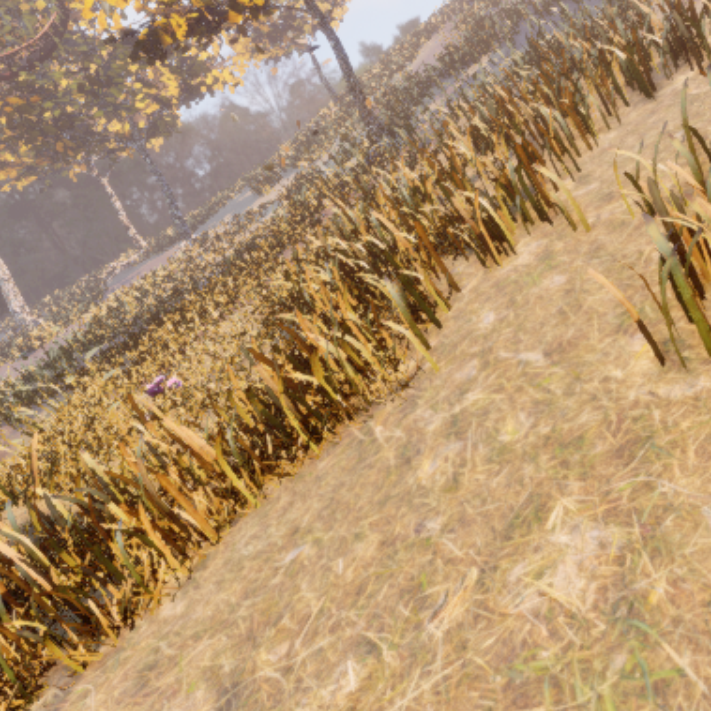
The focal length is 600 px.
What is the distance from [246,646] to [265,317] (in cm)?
1000

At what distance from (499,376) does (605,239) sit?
91.2 inches

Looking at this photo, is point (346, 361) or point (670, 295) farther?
point (346, 361)

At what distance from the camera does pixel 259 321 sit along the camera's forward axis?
13.8m

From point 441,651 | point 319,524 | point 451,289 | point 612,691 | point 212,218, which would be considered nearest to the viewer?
point 612,691

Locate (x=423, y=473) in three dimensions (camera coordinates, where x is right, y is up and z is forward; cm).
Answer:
(61, -103, 520)

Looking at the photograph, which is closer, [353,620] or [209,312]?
[353,620]

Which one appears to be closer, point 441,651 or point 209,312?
point 441,651

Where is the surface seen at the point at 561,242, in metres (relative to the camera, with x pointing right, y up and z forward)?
(2.60, 1.42, 7.22)

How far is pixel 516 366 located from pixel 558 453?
4.80 ft

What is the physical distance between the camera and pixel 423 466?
5290 mm

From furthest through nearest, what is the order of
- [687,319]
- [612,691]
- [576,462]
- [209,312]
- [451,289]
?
[209,312] > [451,289] > [687,319] > [576,462] > [612,691]

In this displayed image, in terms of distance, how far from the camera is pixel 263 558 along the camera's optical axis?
228 inches

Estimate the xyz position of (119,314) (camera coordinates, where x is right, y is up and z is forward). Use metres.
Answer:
(-10.83, 1.96, 30.45)

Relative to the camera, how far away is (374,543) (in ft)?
15.9

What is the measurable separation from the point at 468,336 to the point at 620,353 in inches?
89.1

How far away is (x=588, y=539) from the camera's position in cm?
348

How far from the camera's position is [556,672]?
298 centimetres

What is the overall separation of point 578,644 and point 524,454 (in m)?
1.68

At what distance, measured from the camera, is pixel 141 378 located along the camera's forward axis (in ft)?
54.0

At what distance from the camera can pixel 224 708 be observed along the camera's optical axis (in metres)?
4.41

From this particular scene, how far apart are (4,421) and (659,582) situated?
21.5m

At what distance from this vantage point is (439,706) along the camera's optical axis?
328 centimetres
